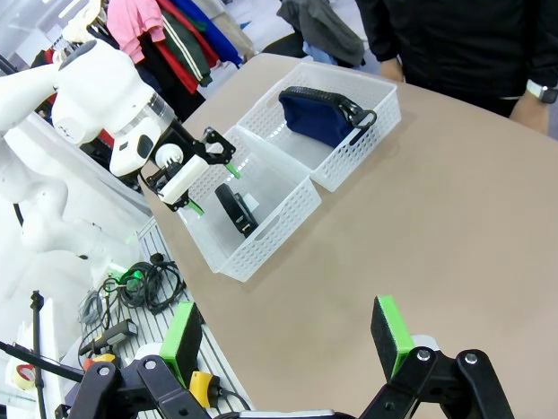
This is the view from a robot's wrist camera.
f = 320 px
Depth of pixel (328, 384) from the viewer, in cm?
37.7 centimeters
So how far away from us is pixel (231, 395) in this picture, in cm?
57.5 centimeters
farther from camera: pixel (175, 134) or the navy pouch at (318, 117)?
the navy pouch at (318, 117)
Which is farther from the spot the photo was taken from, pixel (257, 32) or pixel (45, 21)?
pixel (257, 32)
